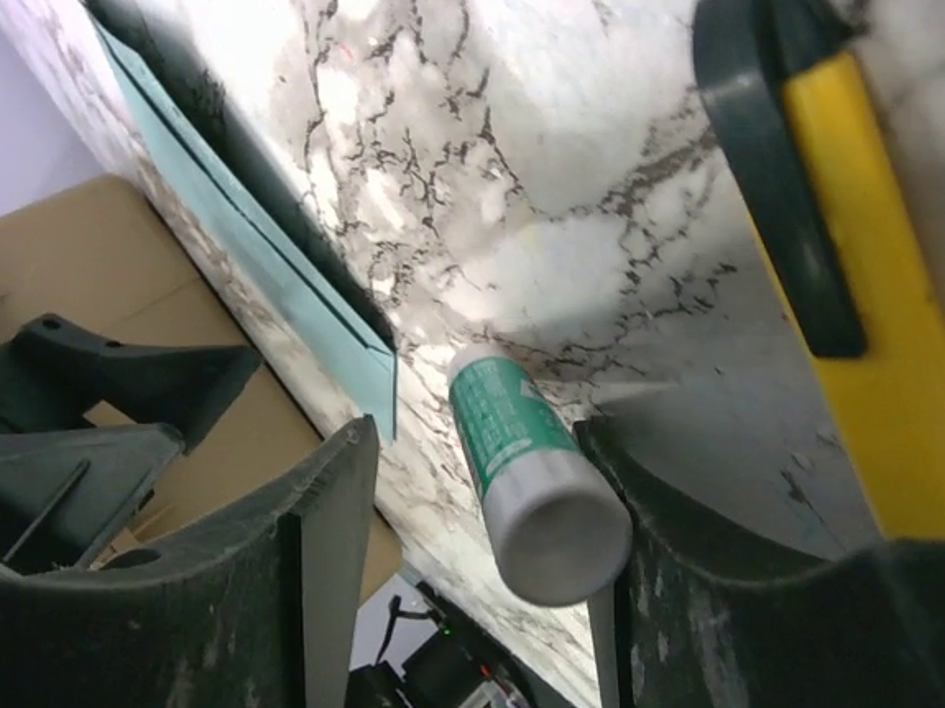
gripper aperture needed for the green-and-white glue tube?
[A] 32 mm [B] 54 mm [C] 19 mm [D] 92 mm
[C]
Could you tell me how far apart the envelope at [342, 344] and the green-and-white glue tube at [557, 524] really are?
[A] 118 mm [B] 198 mm
[B]
How far off is the green-and-white glue tube from whoever took this picture?
[A] 60 mm [B] 98 mm [C] 161 mm [D] 37 mm
[B]
Depth reading at the envelope?
[A] 410 mm [B] 278 mm [C] 189 mm
[B]
